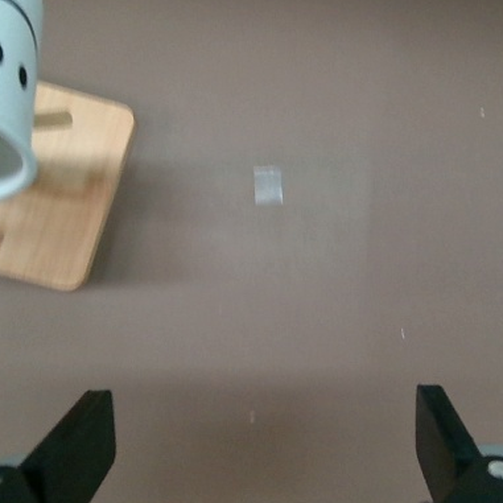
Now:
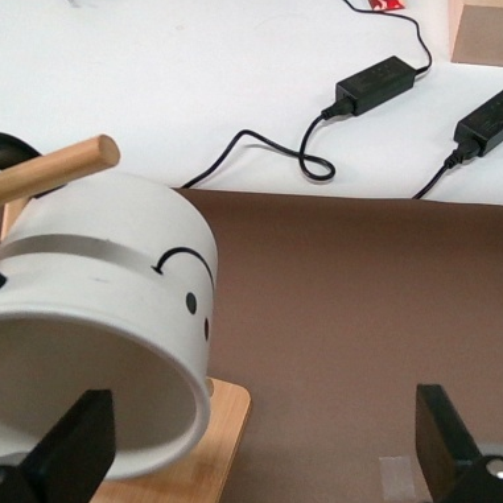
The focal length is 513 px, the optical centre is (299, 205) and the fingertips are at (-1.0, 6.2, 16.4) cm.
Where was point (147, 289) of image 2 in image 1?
out of view
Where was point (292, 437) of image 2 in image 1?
[176, 151]
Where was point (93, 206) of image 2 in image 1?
out of view
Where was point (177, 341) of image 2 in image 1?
out of view
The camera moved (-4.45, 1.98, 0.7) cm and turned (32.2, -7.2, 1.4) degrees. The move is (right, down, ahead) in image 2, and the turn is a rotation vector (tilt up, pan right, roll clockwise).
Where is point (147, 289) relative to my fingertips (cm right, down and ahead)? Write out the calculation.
In image 1: out of view, so can't triangulate
Depth by eye ≈ 16.8 cm
Right of the camera = (x − centre x) × depth / focal length = (147 − 299) × 16.8 / 513 = -5.0 cm
Down from the camera = (y − centre y) × depth / focal length = (289 − 205) × 16.8 / 513 = 2.8 cm
Offset = (right, down, depth) − fingertips = (-5.0, 2.8, 16.8) − (-1.0, 6.2, 16.4) = (-4.0, -3.4, 0.4) cm
Between the fingers? no
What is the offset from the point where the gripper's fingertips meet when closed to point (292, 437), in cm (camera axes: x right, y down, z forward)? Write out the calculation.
In image 1: (176, 151)
Lens distortion: small
Without the rotation = (176, 151) rotated by (-32.2, 7.2, -1.4) degrees = (237, 458)
Disparity in x = 237 − 292 = -55 px
Pixels from centre = 237 − 299 = -62 px
Depth = (focal length × move right − pixels from centre × move ahead) / disparity = (513 × (-4.45) − (-62) × 0.7) / (-55) = (-2282.85 − (-43.4)) / (-55) = -2239.45 / (-55) = 40.7 cm
Right of the camera ≈ -0.6 cm
Down from the camera ≈ 18.6 cm
Offset = (right, down, depth) − fingertips = (-0.6, 18.6, 40.7) − (-1.0, 6.2, 16.4) = (0.4, 12.4, 24.3) cm
Between the fingers? no
